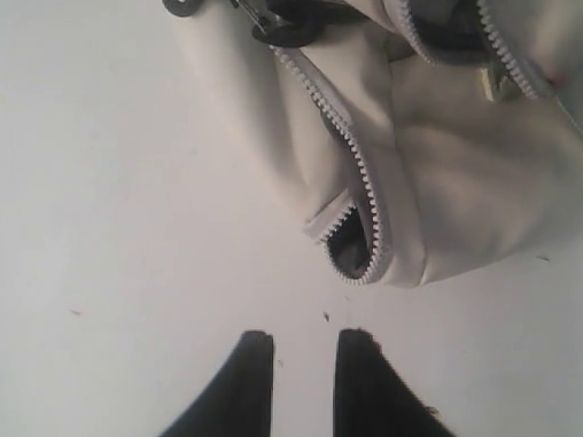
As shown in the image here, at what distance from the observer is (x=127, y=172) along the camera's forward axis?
10.93 inches

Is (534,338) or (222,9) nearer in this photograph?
(222,9)

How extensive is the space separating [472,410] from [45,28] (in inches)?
11.77

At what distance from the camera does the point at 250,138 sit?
0.794 ft

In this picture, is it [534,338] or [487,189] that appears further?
[534,338]

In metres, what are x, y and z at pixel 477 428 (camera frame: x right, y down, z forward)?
(0.107, 0.121, 0.326)

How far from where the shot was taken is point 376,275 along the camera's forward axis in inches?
9.49

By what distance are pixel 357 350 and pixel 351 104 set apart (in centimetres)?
14.4

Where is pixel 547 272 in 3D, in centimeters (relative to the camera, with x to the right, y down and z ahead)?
(14.5, 3.0, 31.9)

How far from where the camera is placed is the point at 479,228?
259 millimetres

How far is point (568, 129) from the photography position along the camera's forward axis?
0.277 metres

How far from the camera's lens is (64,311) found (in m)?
0.286

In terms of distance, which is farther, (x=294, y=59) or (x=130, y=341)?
(x=130, y=341)

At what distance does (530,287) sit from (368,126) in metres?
0.154

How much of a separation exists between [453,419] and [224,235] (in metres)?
0.168

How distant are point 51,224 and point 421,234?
0.176 m

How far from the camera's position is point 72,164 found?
0.899ft

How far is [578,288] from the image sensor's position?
1.061 ft

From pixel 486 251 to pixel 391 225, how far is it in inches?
2.68

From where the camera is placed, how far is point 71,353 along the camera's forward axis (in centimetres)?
29.0

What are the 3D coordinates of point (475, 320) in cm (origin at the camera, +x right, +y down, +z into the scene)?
(10.3, 5.7, 31.6)
